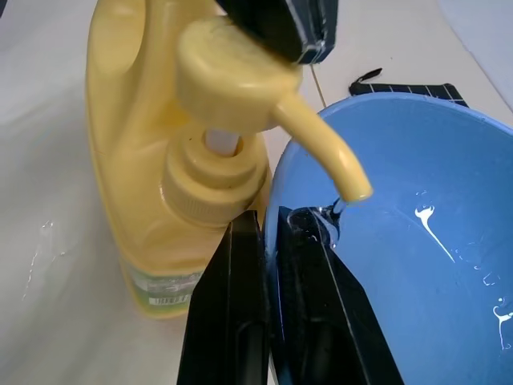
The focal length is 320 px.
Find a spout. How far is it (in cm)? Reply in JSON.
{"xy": [329, 152], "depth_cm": 6.3}
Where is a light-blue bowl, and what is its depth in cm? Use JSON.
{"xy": [416, 240], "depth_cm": 14.7}
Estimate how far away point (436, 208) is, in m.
0.15
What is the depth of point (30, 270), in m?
0.21
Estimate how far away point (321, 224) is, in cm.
8.1
